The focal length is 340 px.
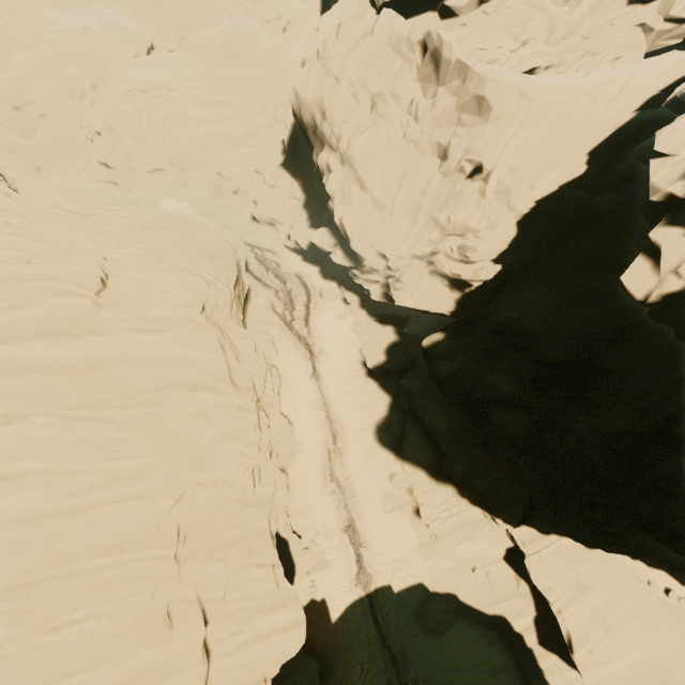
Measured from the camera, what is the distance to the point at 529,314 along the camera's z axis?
1619 cm

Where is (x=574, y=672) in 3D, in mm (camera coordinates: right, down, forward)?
(11237, 16012, 16609)

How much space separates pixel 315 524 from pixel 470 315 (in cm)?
1606

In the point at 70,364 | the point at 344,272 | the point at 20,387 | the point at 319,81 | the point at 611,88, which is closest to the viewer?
the point at 20,387

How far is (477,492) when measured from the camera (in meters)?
20.7

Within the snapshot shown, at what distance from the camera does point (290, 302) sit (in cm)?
2909

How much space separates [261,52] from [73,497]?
4138 centimetres

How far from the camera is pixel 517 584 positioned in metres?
18.9

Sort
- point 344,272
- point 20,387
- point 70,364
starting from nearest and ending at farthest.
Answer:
point 20,387
point 70,364
point 344,272

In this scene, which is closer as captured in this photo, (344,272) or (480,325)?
(480,325)

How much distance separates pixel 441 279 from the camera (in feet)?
70.7

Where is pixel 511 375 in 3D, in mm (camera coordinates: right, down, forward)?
(8936, 1731, 18156)

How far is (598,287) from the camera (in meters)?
14.7

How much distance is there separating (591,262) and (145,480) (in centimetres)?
2010

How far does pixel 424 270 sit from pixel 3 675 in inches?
914

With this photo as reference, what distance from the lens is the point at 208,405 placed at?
44.2 ft

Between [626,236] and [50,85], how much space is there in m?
46.8

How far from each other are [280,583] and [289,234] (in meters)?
26.4

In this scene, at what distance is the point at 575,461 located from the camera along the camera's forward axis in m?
13.5

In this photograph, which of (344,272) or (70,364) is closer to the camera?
(70,364)

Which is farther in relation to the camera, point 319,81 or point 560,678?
point 319,81

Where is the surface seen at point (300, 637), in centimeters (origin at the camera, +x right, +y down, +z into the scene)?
(-175, 1222, 1420)

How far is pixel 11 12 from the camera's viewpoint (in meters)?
32.4
